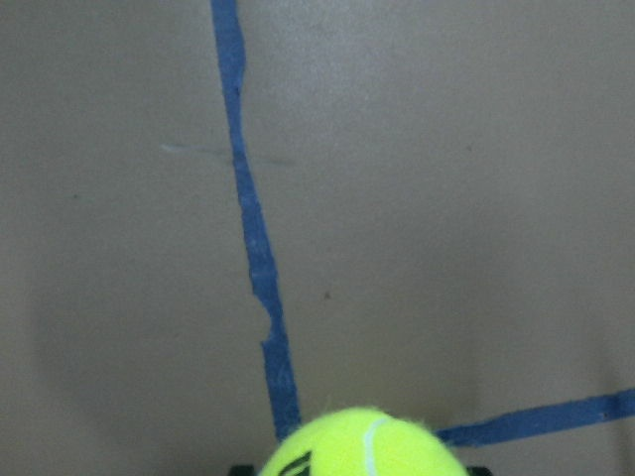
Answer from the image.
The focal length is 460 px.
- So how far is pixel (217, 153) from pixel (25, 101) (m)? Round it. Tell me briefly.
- About 0.07 m apart.
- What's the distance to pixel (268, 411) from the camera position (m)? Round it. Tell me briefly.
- About 0.16 m.
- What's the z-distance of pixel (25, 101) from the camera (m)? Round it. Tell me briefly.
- The depth is 0.17 m.
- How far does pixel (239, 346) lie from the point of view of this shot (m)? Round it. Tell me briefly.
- About 0.16 m from the camera.
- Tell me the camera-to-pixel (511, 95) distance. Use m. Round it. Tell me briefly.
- 0.17 m.
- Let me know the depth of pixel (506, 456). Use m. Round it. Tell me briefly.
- It's roughly 0.17 m from the lens.
